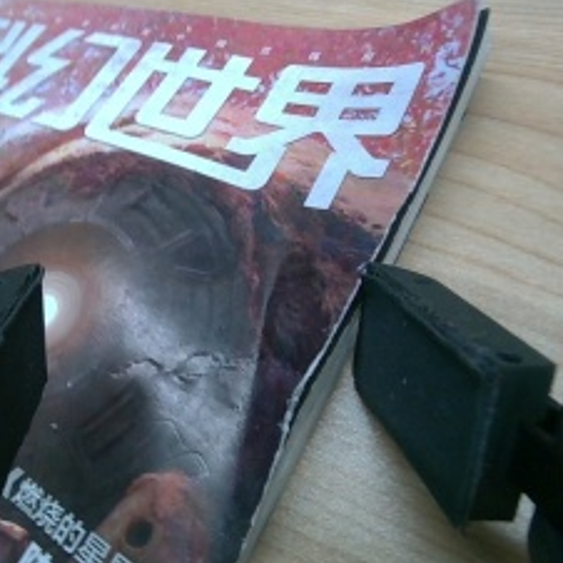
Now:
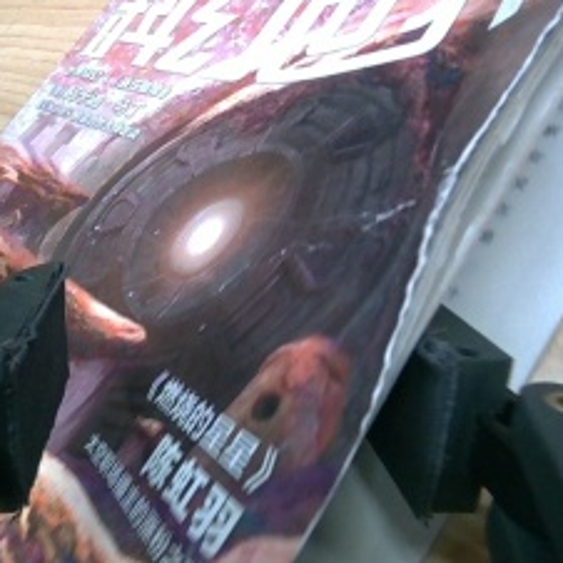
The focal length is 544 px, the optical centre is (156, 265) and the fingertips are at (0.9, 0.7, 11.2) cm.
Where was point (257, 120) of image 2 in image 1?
[87, 182]
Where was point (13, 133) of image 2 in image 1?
out of view
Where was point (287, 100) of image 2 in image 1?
[117, 170]
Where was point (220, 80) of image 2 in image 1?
[50, 128]
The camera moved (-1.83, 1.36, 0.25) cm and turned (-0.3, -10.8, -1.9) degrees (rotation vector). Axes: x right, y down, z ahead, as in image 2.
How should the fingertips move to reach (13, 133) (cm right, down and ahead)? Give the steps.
Match in image 1: out of view, so can't triangulate
Depth ≈ 20.8 cm
Right of the camera = (x - centre x) * depth / focal length = (13 - 156) * 20.8 / 544 = -5.5 cm
Down from the camera = (y - centre y) * depth / focal length = (133 - 265) * 20.8 / 544 = -5.0 cm
From the fingertips = (right, down, depth) - fingertips = (-5.5, -5.0, 20.8) - (0.9, 0.7, 11.2) = (-6.4, -5.7, 9.6) cm
Between the fingers? no
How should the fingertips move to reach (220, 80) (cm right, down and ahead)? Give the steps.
Match in image 1: (50, 128)
Lens distortion: small
Corrected for the turn = (50, 128) rotated by (0.3, 10.8, 1.9) degrees = (158, 126)
Shift in x = 158 - 220 = -62 px
Pixels from centre = 158 - 156 = 2 px
Depth = (focal length * move right - pixels from centre * move ahead) / shift = (544 * (-1.83) - 2 * 0.25) / (-62) = (-995.52 - 0.5) / (-62) = -996.02 / (-62) = 16.1 cm
Right of the camera = (x - centre x) * depth / focal length = (220 - 156) * 16.1 / 544 = 1.9 cm
Down from the camera = (y - centre y) * depth / focal length = (80 - 265) * 16.1 / 544 = -5.5 cm
From the fingertips = (right, down, depth) - fingertips = (1.9, -5.5, 16.1) - (0.9, 0.7, 11.2) = (1.0, -6.2, 4.9) cm
Between the fingers? no
